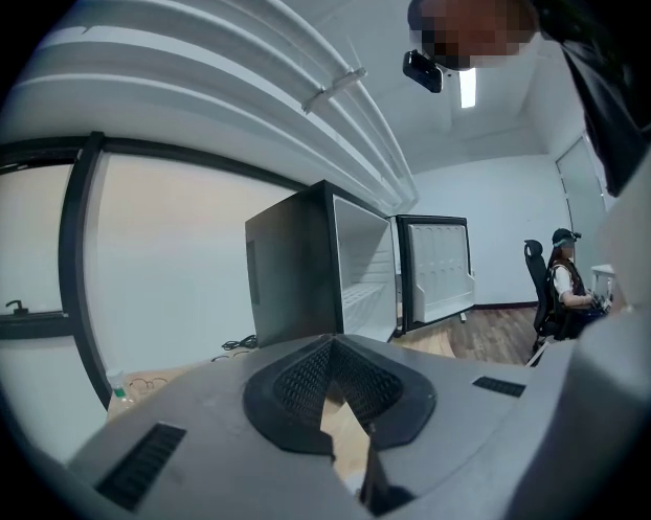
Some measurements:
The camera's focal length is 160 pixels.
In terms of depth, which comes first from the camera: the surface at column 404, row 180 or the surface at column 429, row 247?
the surface at column 429, row 247
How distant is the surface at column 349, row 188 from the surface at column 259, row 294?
148.8 cm
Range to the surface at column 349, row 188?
157.6 cm
